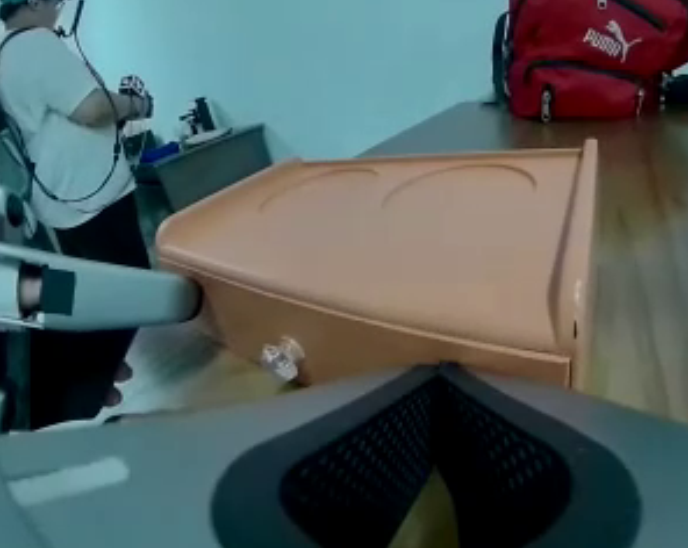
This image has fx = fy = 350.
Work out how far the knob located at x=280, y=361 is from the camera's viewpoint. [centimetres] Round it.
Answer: 16 centimetres
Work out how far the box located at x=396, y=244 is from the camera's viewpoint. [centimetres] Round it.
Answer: 14 centimetres
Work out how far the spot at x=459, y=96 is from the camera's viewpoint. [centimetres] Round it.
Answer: 80 centimetres
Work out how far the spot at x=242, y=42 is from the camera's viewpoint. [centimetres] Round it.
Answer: 119 centimetres
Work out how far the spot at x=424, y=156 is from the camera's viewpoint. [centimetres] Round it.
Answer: 22 centimetres
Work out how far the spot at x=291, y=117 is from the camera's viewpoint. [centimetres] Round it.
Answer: 123 centimetres
